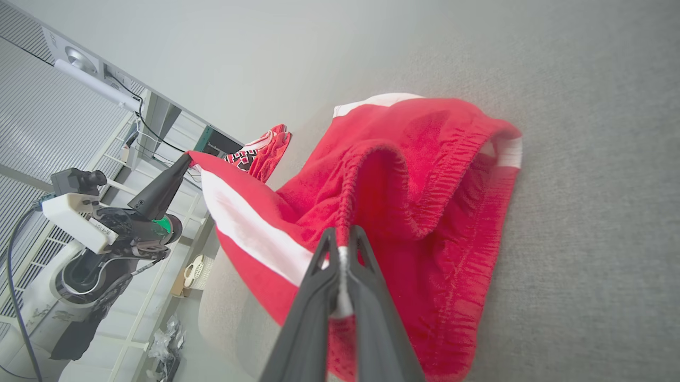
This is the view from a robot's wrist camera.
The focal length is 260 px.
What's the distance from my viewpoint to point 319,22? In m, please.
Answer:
I'd estimate 0.673 m.
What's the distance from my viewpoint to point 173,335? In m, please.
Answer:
I'd estimate 1.561 m.
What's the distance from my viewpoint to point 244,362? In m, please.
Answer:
I'd estimate 0.300 m.
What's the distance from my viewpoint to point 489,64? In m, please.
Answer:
I'd estimate 0.216 m.
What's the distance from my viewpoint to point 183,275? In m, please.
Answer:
I'd estimate 1.712 m.
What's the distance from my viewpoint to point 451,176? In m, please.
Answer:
I'd estimate 0.140 m.
